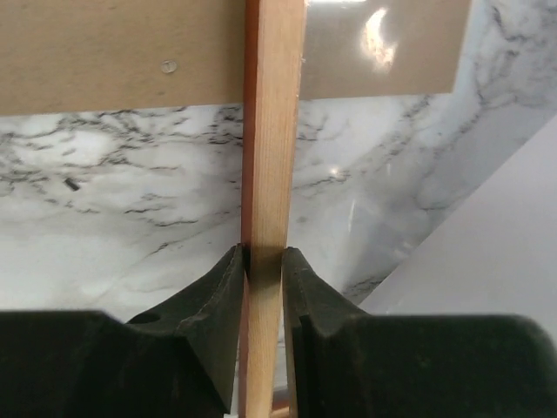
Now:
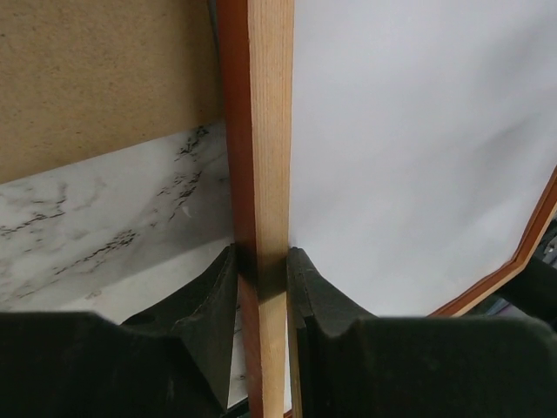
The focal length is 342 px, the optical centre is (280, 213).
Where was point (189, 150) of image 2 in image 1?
[411, 115]
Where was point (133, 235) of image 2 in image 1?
[348, 176]
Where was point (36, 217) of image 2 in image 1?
[300, 136]
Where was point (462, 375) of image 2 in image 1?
on the gripper
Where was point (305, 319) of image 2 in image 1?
on the gripper
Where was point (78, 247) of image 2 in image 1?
[312, 172]
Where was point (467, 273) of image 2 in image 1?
out of view
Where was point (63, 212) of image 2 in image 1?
[317, 139]
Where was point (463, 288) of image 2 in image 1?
out of view
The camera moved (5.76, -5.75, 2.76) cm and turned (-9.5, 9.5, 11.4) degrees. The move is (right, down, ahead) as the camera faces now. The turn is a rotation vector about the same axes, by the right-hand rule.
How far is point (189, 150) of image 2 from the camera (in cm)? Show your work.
Match in image 1: (411, 115)
Lens distortion: small
Without the rotation = (411, 115) rotated by (9.5, -9.5, -11.4) degrees = (328, 37)
Parallax in x = 328 − 189 = 139 px
Pixels from centre = 328 − 280 = 48 px
Depth = (focal length × move right − pixels from centre × move ahead) / parallax = (342 × 5.76 − 48 × 2.76) / 139 = (1969.92 − 132.48) / 139 = 1837.44 / 139 = 13.2 cm
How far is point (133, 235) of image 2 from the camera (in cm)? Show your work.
Match in image 1: (348, 176)
Lens distortion: small
Without the rotation = (348, 176) rotated by (9.5, -9.5, -11.4) degrees = (278, 111)
Parallax in x = 278 − 133 = 145 px
Pixels from centre = 278 − 280 = -2 px
Depth = (focal length × move right − pixels from centre × move ahead) / parallax = (342 × 5.76 − (-2) × 2.76) / 145 = (1969.92 − (-5.52)) / 145 = 1975.44 / 145 = 13.6 cm
